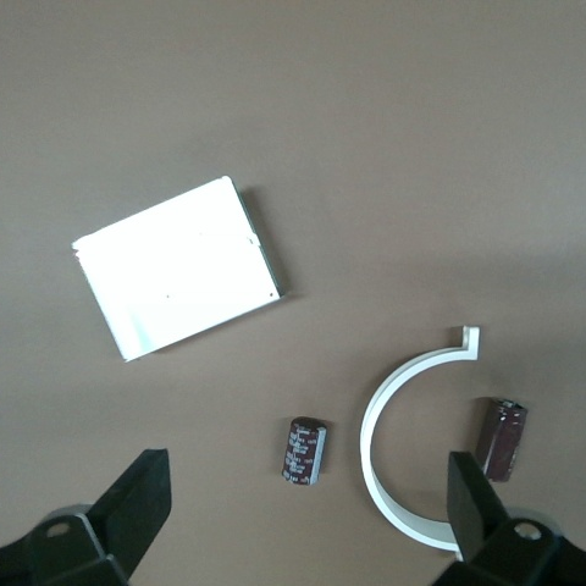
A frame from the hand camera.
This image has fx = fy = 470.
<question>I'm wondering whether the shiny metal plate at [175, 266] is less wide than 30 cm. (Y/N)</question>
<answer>Y</answer>
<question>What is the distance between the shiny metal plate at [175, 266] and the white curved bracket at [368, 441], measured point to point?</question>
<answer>~20.5 cm</answer>
